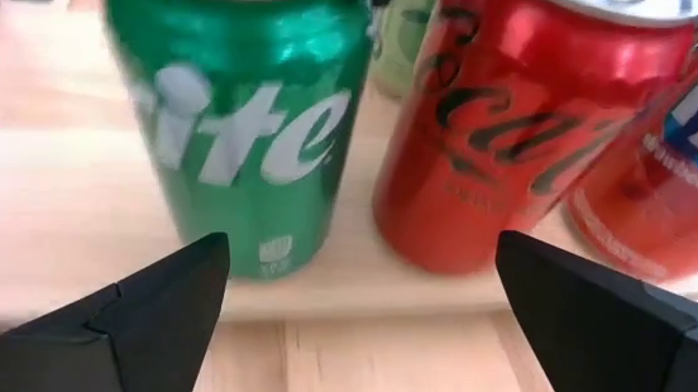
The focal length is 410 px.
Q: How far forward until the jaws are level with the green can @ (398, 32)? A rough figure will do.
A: 13 centimetres
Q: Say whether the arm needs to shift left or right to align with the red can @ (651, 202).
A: right
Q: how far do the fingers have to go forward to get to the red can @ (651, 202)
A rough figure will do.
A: 5 centimetres
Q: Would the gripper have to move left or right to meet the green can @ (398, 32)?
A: right
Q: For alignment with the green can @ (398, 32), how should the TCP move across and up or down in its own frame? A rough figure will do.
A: 3 centimetres to the right, then 5 centimetres up
